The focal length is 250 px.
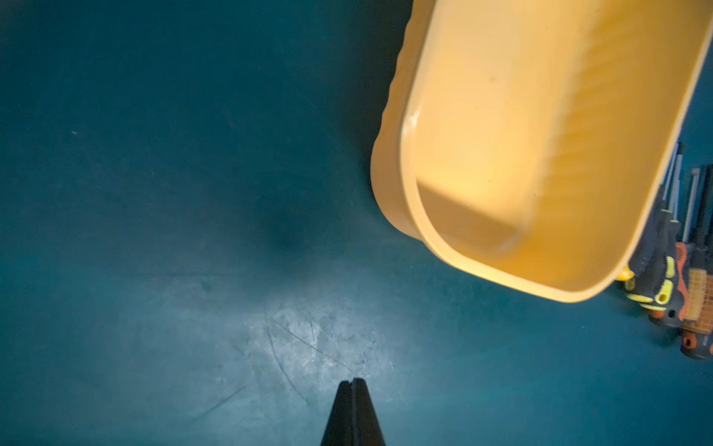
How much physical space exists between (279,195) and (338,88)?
0.067 metres

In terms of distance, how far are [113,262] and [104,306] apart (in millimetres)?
22

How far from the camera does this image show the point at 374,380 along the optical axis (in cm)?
17.9

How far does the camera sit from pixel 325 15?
0.450 feet

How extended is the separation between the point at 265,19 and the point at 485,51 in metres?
0.140

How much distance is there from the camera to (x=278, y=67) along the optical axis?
134 millimetres

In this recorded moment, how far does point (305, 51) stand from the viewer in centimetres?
13.7

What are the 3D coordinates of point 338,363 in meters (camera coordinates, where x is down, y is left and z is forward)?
(0.087, 0.011, 0.169)

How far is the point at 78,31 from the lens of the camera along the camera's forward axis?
109 mm

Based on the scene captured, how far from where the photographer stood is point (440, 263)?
182mm

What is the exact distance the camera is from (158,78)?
120 millimetres

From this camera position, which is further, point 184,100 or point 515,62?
point 515,62

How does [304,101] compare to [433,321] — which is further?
[433,321]

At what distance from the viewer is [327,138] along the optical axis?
0.146m

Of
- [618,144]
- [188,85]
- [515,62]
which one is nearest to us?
[188,85]

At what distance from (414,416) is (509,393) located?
9.7 cm

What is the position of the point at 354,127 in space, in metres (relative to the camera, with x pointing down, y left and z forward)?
(-0.056, 0.000, 0.150)

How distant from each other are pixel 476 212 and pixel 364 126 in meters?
0.100

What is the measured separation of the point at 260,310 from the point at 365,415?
97 millimetres

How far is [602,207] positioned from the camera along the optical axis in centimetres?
15.3

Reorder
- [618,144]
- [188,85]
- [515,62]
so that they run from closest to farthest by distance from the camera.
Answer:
[188,85]
[618,144]
[515,62]

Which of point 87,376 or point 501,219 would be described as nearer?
point 87,376

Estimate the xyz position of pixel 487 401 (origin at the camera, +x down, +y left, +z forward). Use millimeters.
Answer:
(142, -115, 216)
